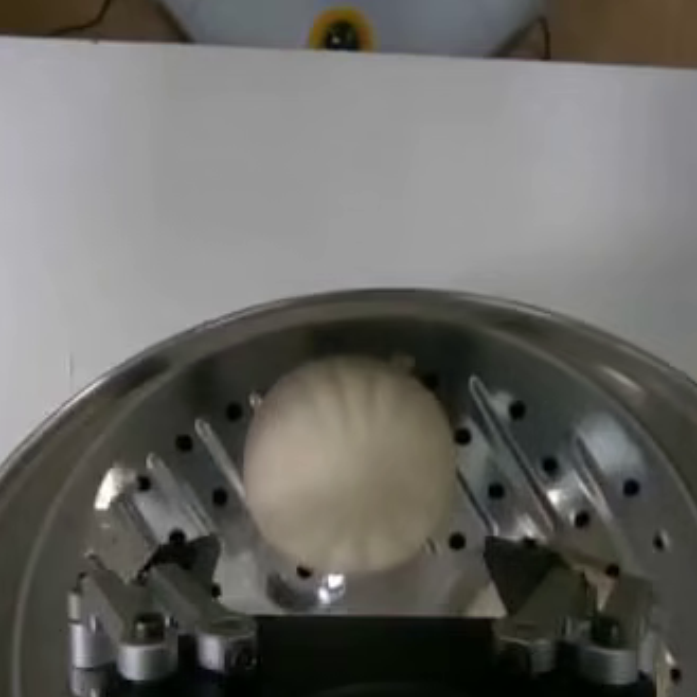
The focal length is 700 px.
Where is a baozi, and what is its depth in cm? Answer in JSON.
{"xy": [350, 460], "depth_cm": 22.0}
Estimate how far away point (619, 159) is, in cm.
40.2
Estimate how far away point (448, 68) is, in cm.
39.6
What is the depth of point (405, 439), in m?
0.225
